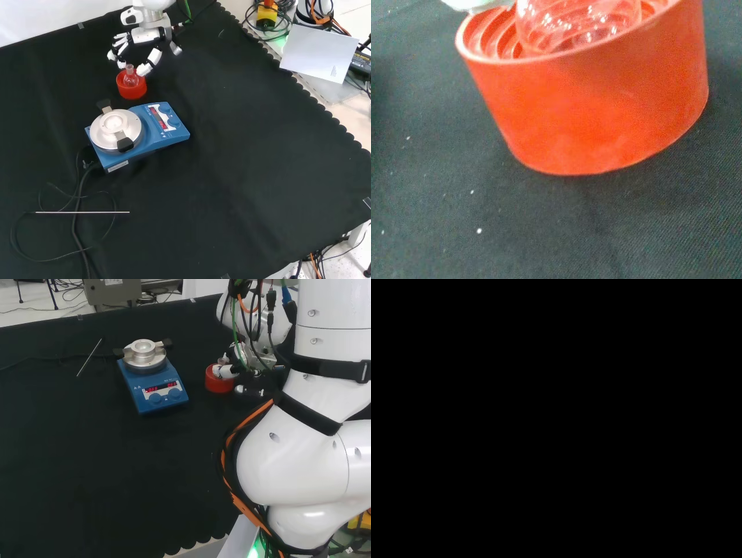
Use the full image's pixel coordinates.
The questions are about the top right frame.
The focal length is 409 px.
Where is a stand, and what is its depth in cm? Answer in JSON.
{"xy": [595, 101], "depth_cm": 13.5}
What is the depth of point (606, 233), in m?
0.13
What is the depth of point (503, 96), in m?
0.14
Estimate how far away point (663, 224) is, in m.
0.13
